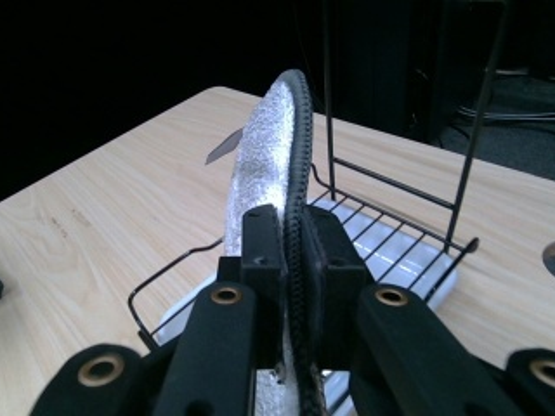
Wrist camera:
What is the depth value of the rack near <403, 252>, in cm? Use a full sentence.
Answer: The camera sees the rack near <403, 252> at a depth of 28.4 centimetres.
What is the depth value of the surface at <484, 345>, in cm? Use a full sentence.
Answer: The camera sees the surface at <484, 345> at a depth of 24.8 centimetres.
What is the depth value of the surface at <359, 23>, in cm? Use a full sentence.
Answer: The camera sees the surface at <359, 23> at a depth of 126.7 centimetres.
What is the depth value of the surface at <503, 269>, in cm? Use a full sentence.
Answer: The camera sees the surface at <503, 269> at a depth of 28.7 centimetres.
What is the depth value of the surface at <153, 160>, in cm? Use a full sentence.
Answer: The camera sees the surface at <153, 160> at a depth of 48.5 centimetres.
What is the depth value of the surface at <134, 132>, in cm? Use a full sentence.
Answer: The camera sees the surface at <134, 132> at a depth of 55.8 centimetres.
